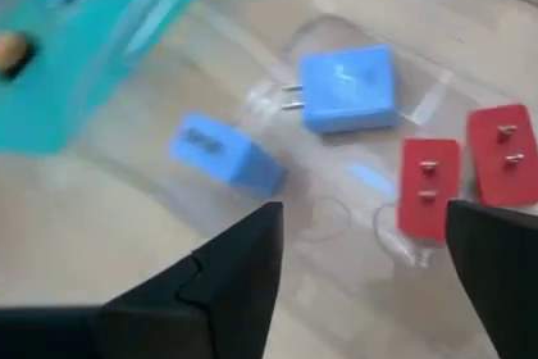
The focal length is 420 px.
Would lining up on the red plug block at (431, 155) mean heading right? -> yes
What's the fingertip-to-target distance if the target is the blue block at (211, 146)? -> 141 millimeters
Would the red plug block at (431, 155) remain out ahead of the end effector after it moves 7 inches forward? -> no
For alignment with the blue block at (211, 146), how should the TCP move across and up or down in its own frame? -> left 76 millimeters / down 23 millimeters
